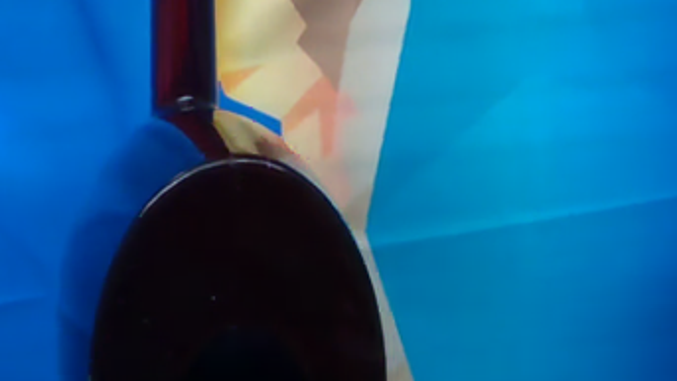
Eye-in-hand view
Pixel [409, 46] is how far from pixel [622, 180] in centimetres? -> 16.3 centimeters
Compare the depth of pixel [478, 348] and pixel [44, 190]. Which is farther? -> pixel [478, 348]
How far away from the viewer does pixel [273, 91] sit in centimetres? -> 46.9 centimeters
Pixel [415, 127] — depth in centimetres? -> 49.9 centimeters
